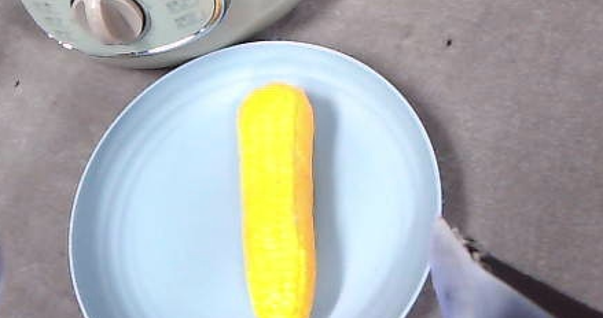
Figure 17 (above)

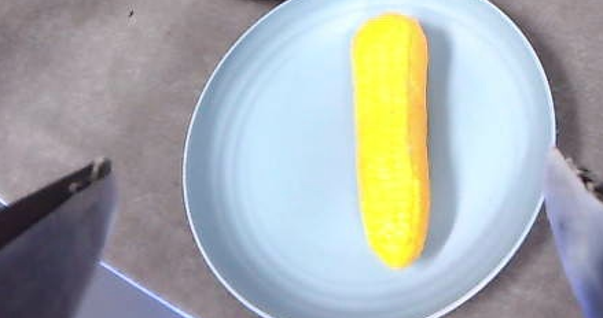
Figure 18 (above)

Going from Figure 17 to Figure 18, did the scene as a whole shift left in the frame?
no
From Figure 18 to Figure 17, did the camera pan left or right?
right
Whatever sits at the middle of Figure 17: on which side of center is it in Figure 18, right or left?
right
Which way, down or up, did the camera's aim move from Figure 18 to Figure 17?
up
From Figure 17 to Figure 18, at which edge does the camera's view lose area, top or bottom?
top
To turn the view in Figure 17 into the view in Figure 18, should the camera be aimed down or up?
down
